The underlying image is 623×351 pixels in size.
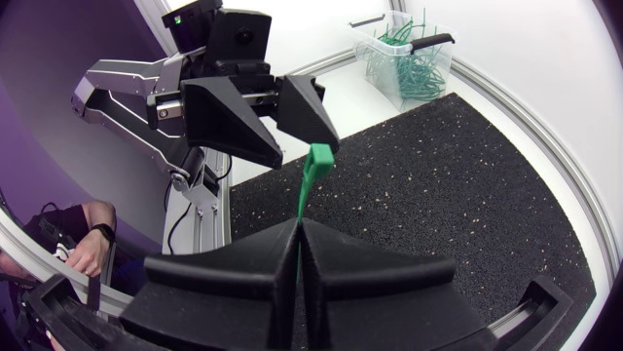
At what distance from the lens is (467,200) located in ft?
0.916

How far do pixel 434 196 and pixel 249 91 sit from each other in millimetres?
311

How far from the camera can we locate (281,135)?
556 millimetres

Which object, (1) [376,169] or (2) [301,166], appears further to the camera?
(2) [301,166]

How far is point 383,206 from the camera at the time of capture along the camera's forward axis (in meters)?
0.335

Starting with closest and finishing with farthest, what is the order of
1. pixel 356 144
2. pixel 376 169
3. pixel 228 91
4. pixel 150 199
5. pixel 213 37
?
pixel 228 91, pixel 213 37, pixel 376 169, pixel 356 144, pixel 150 199

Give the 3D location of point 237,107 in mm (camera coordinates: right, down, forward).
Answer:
(-38, -33, 121)

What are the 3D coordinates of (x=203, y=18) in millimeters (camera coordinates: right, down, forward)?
(-96, -142, 165)

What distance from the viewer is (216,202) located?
0.433 m

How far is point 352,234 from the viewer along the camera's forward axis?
1.059ft

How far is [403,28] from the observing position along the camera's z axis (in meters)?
0.449

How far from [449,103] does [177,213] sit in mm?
723

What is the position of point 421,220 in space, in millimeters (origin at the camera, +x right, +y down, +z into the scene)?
(180, 85, 294)

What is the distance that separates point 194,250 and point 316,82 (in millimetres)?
591

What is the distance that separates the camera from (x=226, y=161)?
539 millimetres

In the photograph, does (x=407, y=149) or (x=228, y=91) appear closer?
(x=228, y=91)

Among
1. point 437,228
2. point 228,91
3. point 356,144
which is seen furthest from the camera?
point 356,144

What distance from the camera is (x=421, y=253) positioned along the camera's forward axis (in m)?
0.264

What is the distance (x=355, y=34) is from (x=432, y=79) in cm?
20.2

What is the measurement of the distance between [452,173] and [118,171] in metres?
1.730

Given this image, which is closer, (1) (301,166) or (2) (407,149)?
(2) (407,149)

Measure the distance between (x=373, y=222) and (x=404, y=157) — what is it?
0.140 meters

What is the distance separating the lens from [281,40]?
0.641 m
